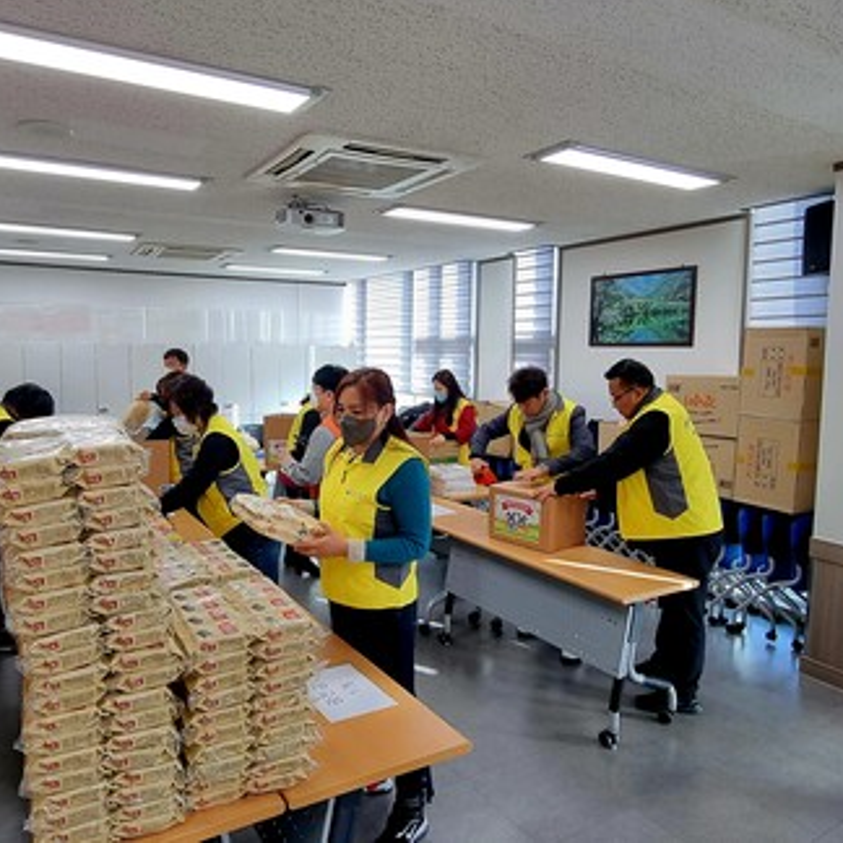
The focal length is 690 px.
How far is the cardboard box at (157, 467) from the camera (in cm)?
490.2
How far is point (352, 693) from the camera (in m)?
1.895
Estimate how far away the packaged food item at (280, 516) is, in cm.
216.0
